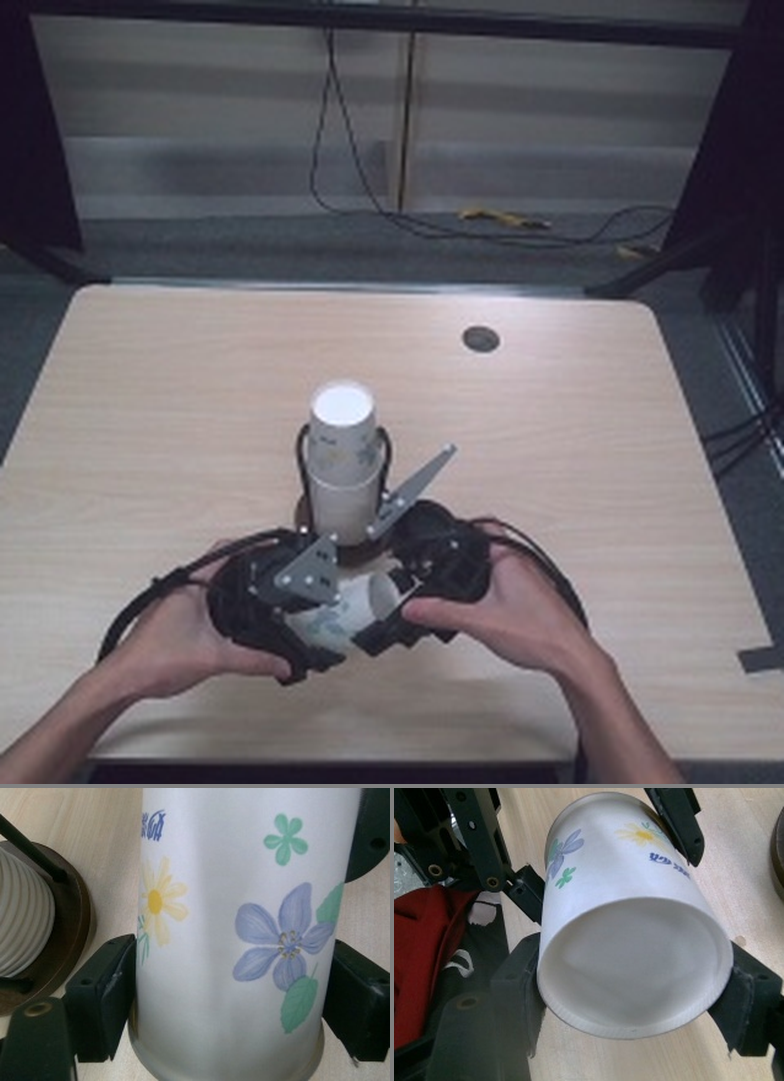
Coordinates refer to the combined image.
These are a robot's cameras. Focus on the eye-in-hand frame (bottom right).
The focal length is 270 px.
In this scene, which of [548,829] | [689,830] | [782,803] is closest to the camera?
[689,830]

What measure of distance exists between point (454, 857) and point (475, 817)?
0.073 ft

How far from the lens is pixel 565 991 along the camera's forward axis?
6.7 centimetres

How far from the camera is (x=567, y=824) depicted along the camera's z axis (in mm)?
92

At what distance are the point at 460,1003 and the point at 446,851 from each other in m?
0.070

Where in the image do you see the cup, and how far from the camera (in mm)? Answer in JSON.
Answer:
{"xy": [634, 958], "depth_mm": 63}

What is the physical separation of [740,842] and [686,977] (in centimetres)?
13.5

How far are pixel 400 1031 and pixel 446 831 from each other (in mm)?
201

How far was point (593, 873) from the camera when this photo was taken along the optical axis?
61 mm

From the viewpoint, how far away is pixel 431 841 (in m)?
0.100

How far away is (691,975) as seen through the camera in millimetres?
67

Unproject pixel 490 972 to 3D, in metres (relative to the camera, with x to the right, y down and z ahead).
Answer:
(-0.098, 0.038, 0.271)

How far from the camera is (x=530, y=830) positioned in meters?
0.226

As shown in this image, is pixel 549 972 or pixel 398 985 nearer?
pixel 549 972

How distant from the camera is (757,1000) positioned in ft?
0.211

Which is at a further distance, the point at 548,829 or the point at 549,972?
the point at 548,829

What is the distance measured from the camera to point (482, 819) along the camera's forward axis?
0.096 m

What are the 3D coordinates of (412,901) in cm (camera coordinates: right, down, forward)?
(-21.0, -3.9, 32.3)
